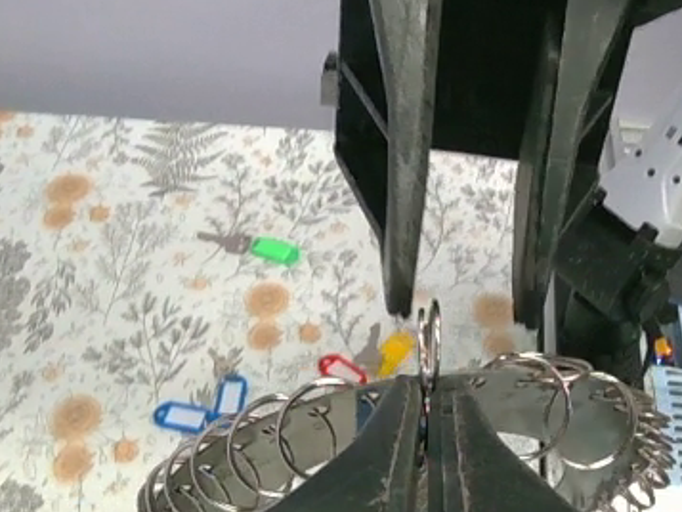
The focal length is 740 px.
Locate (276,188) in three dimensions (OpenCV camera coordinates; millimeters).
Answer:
(-64, -69, 782)

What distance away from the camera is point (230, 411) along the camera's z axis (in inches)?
23.60

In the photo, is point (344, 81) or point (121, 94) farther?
point (121, 94)

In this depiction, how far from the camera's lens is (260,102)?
89.0 cm

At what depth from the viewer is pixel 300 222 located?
74.4 centimetres

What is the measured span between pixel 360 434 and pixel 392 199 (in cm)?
5.5

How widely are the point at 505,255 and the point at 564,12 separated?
55.1 cm

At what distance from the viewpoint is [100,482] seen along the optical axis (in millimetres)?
570

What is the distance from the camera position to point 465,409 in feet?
0.388

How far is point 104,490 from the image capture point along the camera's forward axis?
0.565 meters

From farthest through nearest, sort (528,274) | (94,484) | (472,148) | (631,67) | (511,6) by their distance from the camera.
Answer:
(631,67), (94,484), (472,148), (511,6), (528,274)

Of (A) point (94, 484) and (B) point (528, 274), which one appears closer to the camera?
(B) point (528, 274)

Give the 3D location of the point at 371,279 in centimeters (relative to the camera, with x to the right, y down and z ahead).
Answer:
(2.9, 2.2, 68.7)

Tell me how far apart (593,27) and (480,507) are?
0.111 m

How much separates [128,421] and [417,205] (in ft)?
1.682

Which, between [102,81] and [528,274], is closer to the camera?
[528,274]

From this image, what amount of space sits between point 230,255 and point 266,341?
112 millimetres

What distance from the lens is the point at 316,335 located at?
648 millimetres

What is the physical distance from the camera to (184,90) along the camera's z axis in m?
0.896

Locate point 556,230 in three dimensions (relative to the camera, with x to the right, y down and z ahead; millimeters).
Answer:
(43, -5, 144)

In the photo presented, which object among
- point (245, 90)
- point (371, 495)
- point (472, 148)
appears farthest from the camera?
point (245, 90)

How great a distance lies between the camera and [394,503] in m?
0.082
